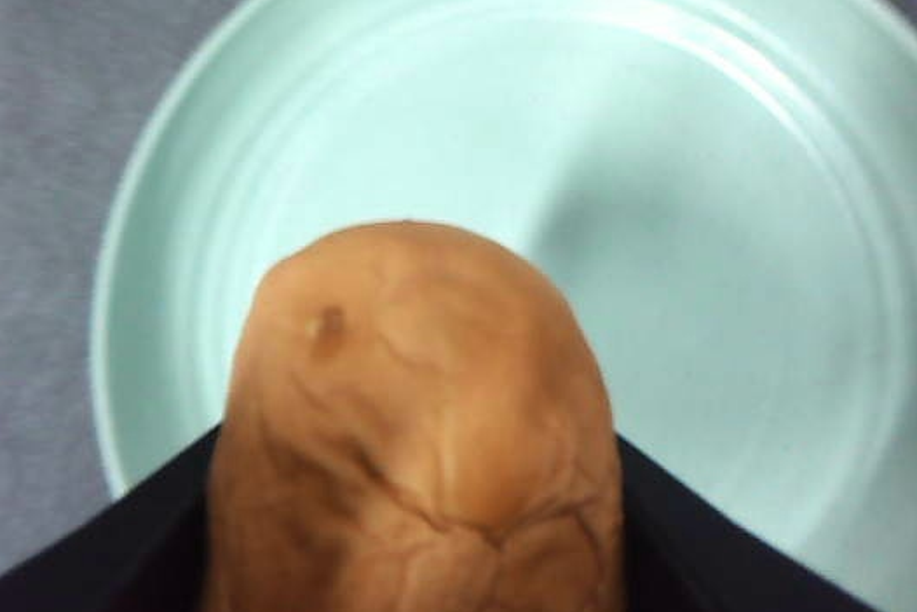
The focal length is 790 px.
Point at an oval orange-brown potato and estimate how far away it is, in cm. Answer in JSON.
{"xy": [414, 490], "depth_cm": 7.7}
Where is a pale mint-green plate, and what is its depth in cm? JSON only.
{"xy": [616, 79], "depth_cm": 18.7}
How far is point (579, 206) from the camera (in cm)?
18.6
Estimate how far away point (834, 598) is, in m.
0.07
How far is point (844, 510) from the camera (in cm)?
16.5
